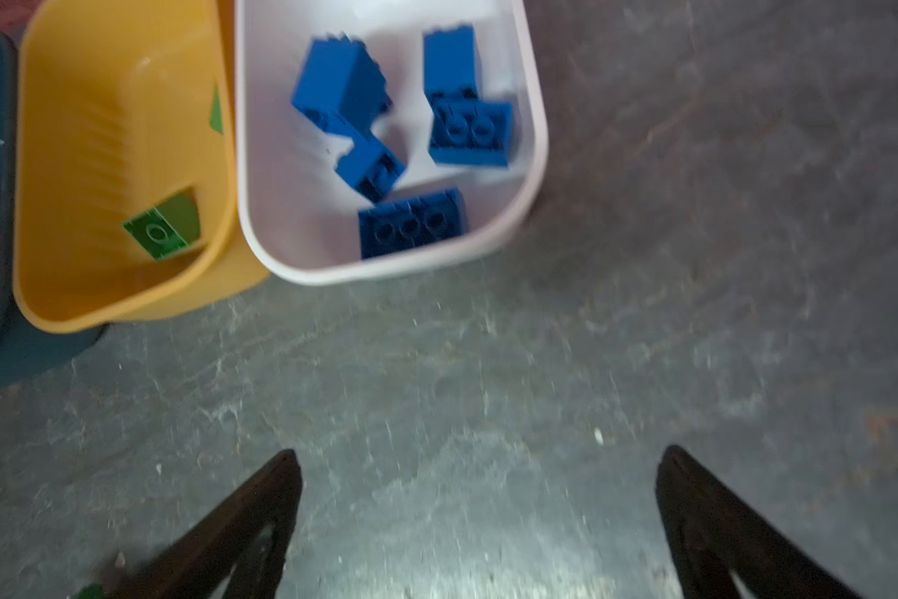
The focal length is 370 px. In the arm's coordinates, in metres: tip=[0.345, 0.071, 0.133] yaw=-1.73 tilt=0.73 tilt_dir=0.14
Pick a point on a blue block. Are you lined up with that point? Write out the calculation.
Blue block: at (402, 225)
Spot straight below the gripper: (525, 406)
Offset right in the picture ~ -0.065 m
Offset up in the picture ~ 0.097 m
Picture right, in the arm's axes = (cos(yaw), sin(yaw)) = (cos(-1.73), sin(-1.73)) = (-0.159, -0.987)
Picture up, in the arm's axes = (-sin(yaw), cos(yaw)) = (0.987, -0.159)
Move = offset right * picture right + offset up * picture up = -0.065 * (-0.159, -0.987) + 0.097 * (0.987, -0.159) = (0.106, 0.049) m
New position = tip + move = (0.345, 0.071) + (0.106, 0.049) = (0.451, 0.120) m
Distance to move = sqrt(0.106**2 + 0.049**2) = 0.117 m
Lined up (within 0.02 m)? 0.117 >= 0.02, so no
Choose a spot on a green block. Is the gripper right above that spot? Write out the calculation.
Green block: at (166, 227)
Spot straight below the gripper: (525, 406)
Offset right in the picture ~ -0.245 m
Offset up in the picture ~ 0.109 m
Picture right, in the arm's axes = (cos(yaw), sin(yaw)) = (cos(-1.73), sin(-1.73)) = (-0.159, -0.987)
Picture up, in the arm's axes = (-sin(yaw), cos(yaw)) = (0.987, -0.159)
Move = offset right * picture right + offset up * picture up = -0.245 * (-0.159, -0.987) + 0.109 * (0.987, -0.159) = (0.147, 0.224) m
New position = tip + move = (0.345, 0.071) + (0.147, 0.224) = (0.492, 0.295) m
Distance to move = sqrt(0.147**2 + 0.224**2) = 0.268 m
Lined up (within 0.02 m)? 0.268 >= 0.02, so no
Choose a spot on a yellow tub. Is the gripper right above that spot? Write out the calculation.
Yellow tub: at (127, 53)
Spot straight below the gripper: (525, 406)
Offset right in the picture ~ -0.316 m
Offset up in the picture ~ 0.257 m
Picture right, in the arm's axes = (cos(yaw), sin(yaw)) = (cos(-1.73), sin(-1.73)) = (-0.159, -0.987)
Picture up, in the arm's axes = (-sin(yaw), cos(yaw)) = (0.987, -0.159)
Move = offset right * picture right + offset up * picture up = -0.316 * (-0.159, -0.987) + 0.257 * (0.987, -0.159) = (0.304, 0.271) m
New position = tip + move = (0.345, 0.071) + (0.304, 0.271) = (0.649, 0.342) m
Distance to move = sqrt(0.304**2 + 0.271**2) = 0.407 m
Lined up (within 0.02 m)? 0.407 >= 0.02, so no
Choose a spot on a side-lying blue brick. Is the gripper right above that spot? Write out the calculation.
Side-lying blue brick: at (369, 169)
Spot straight below the gripper: (525, 406)
Offset right in the picture ~ -0.082 m
Offset up in the picture ~ 0.129 m
Picture right, in the arm's axes = (cos(yaw), sin(yaw)) = (cos(-1.73), sin(-1.73)) = (-0.159, -0.987)
Picture up, in the arm's axes = (-sin(yaw), cos(yaw)) = (0.987, -0.159)
Move = offset right * picture right + offset up * picture up = -0.082 * (-0.159, -0.987) + 0.129 * (0.987, -0.159) = (0.140, 0.060) m
New position = tip + move = (0.345, 0.071) + (0.140, 0.060) = (0.485, 0.131) m
Distance to move = sqrt(0.140**2 + 0.060**2) = 0.152 m
Lined up (within 0.02 m)? 0.152 >= 0.02, so no
